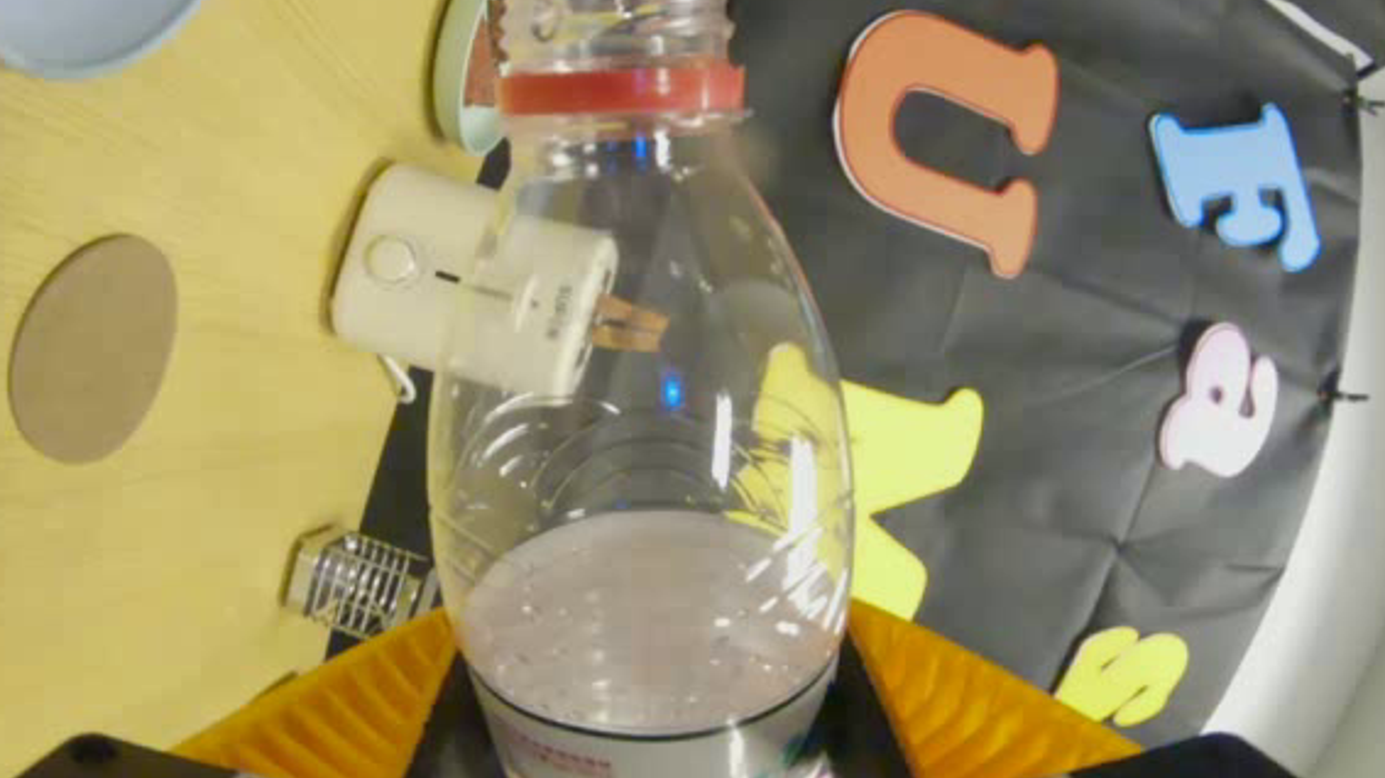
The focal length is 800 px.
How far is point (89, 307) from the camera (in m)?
0.26
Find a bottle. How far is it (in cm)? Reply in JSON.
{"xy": [637, 434], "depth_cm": 9.4}
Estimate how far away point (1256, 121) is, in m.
1.05
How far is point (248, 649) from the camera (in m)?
0.46
